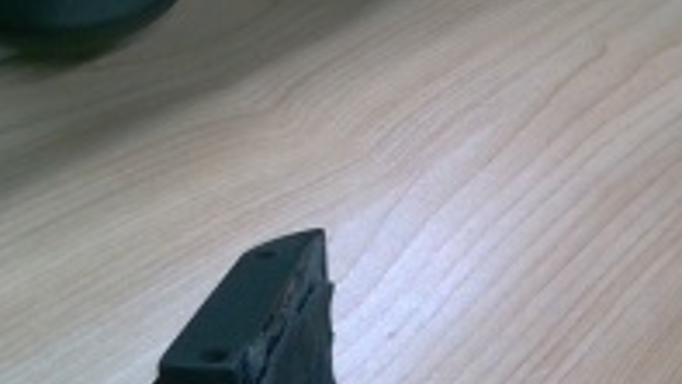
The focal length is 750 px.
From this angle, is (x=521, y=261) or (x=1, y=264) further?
(x=521, y=261)

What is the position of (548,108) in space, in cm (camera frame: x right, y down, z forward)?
(7.9, -3.1, 28.1)

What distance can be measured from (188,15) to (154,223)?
0.086 m

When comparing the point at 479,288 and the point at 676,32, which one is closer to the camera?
the point at 479,288

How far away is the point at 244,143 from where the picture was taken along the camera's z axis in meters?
0.245

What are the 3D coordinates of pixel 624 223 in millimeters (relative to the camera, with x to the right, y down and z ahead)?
(100, 10, 254)

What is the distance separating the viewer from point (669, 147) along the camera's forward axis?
282 millimetres

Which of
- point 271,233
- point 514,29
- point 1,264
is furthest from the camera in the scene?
point 514,29

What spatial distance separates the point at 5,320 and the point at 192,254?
4.8cm

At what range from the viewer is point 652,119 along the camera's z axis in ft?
0.949

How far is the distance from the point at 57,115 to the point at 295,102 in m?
0.071

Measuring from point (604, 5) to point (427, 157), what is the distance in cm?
13.3

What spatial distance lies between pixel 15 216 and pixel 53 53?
0.199ft

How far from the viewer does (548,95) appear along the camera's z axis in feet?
0.939

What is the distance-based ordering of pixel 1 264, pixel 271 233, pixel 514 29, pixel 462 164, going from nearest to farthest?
pixel 1 264 < pixel 271 233 < pixel 462 164 < pixel 514 29

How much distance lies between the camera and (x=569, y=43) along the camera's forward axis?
0.307m

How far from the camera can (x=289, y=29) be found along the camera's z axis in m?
0.279

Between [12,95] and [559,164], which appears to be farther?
[559,164]

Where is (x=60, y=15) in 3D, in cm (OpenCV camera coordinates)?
(-7.3, -4.6, 21.9)

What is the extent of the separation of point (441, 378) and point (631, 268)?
3.29 inches

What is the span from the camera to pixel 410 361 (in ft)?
0.683

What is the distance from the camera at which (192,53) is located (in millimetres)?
264

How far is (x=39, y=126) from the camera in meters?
0.235
